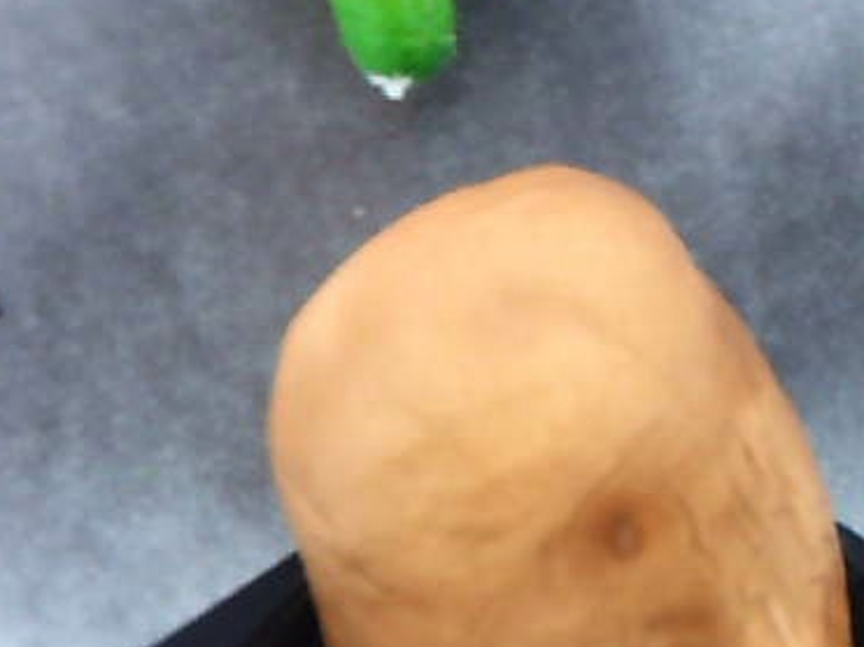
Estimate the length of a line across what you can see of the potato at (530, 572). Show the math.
Real size ≈ 5.1 cm
Opposite edges: (323, 632), (823, 489)
Apparent size = √((823 − 323)² + (632 − 489)²) = 520 px
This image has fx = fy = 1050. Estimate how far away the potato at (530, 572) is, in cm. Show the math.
Distance = focal length × real size / apparent size = 1050 × 5.1 / 520 = 10.3 cm
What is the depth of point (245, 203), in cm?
14.1
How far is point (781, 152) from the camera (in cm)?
15.0
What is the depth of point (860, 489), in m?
0.159
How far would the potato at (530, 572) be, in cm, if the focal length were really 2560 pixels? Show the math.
Distance = focal length × real size / apparent size = 2560 × 5.1 / 520 = 25.1 cm
